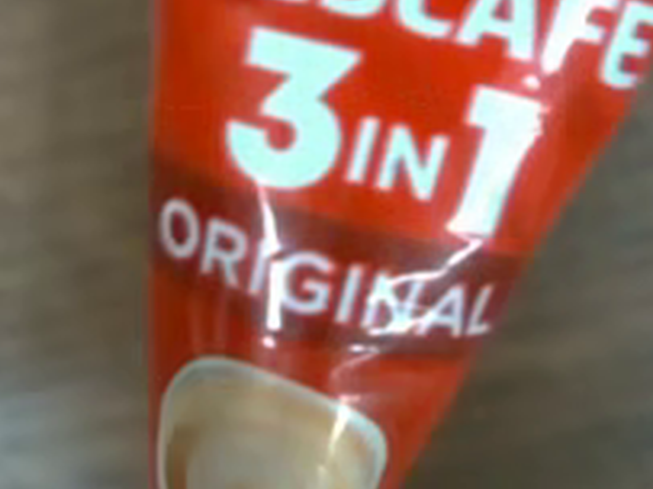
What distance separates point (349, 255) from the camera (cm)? About 6.6cm from the camera.
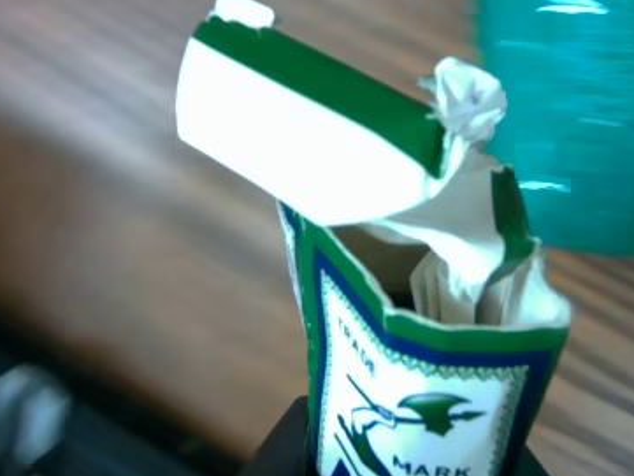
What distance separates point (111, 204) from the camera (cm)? About 22.7cm from the camera.
